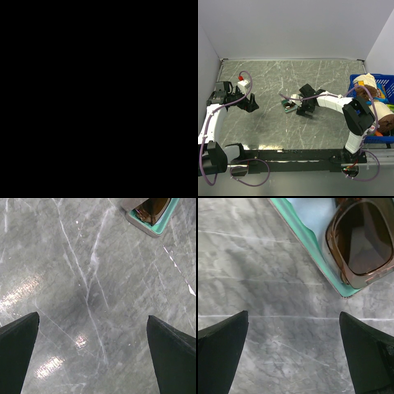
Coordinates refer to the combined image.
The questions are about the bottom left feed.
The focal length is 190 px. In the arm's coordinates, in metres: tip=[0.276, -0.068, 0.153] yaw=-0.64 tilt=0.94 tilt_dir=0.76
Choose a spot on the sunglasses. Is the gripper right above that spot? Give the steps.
Sunglasses: at (155, 205)
Where the gripper would land: (74, 310)
Offset right in the picture ≈ 0.120 m
Offset up in the picture ≈ 0.168 m
Picture right, in the arm's axes = (cos(yaw), sin(yaw)) = (cos(-0.64), sin(-0.64)) = (0.802, -0.597)
Picture up, in the arm's axes = (-sin(yaw), cos(yaw)) = (0.597, 0.802)
Move = offset right × picture right + offset up × picture up = 0.120 × (0.802, -0.597) + 0.168 × (0.597, 0.802) = (0.197, 0.063) m
Target = tip + move = (0.276, -0.068) + (0.197, 0.063) = (0.473, -0.005) m
Length of the move = √(0.197² + 0.063²) = 0.207 m
Lined up (within 0.02 m)? 0.207 ≥ 0.02, so no
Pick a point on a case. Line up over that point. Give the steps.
Case: at (166, 214)
Where the gripper would land: (74, 310)
Offset right in the picture ≈ 0.146 m
Offset up in the picture ≈ 0.159 m
Picture right, in the arm's axes = (cos(yaw), sin(yaw)) = (cos(-0.64), sin(-0.64)) = (0.802, -0.597)
Picture up, in the arm's axes = (-sin(yaw), cos(yaw)) = (0.597, 0.802)
Move = offset right × picture right + offset up × picture up = 0.146 × (0.802, -0.597) + 0.159 × (0.597, 0.802) = (0.212, 0.040) m
Target = tip + move = (0.276, -0.068) + (0.212, 0.040) = (0.488, -0.028) m
Length of the move = √(0.212² + 0.040²) = 0.216 m
Already lined up (within 0.02 m)? 0.216 ≥ 0.02, so no
